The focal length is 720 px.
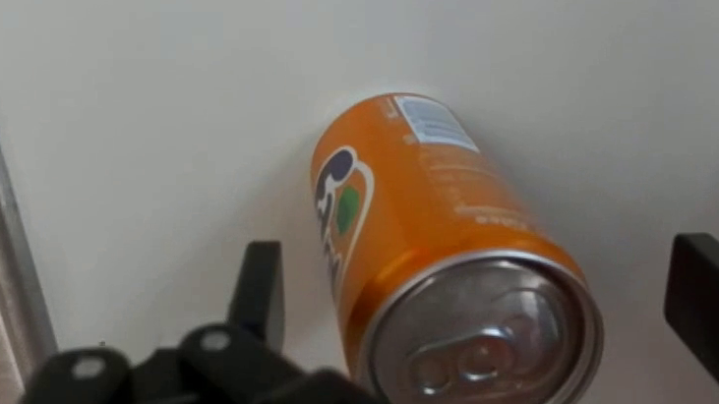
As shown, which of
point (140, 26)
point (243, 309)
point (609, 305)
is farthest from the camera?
point (609, 305)

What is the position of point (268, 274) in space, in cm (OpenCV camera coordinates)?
(-1.8, 1.4, 14.2)

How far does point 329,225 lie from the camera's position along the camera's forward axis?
195 millimetres

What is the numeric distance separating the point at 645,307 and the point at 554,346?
144 millimetres

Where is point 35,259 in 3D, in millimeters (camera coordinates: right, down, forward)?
(-111, 20, 243)

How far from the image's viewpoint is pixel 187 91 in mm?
224

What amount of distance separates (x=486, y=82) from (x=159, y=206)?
0.12 metres

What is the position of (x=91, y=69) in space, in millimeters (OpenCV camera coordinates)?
(-82, -41, 217)

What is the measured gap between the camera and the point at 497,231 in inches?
6.03

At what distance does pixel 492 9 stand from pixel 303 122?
0.229 ft

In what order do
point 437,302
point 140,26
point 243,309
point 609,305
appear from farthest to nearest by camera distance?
1. point 609,305
2. point 140,26
3. point 437,302
4. point 243,309

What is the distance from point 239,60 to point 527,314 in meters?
0.12

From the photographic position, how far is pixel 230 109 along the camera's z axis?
8.98 inches

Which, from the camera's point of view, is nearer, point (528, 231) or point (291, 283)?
point (528, 231)

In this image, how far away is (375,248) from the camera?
6.38 inches

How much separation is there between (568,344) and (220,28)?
0.13 meters

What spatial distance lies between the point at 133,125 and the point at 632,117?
16.8 cm

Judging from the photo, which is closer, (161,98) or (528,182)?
(161,98)

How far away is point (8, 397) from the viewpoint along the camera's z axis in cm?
26.2

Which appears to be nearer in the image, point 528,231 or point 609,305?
point 528,231

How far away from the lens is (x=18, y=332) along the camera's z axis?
251mm

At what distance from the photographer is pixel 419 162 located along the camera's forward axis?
7.28 inches

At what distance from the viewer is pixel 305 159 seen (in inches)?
9.44
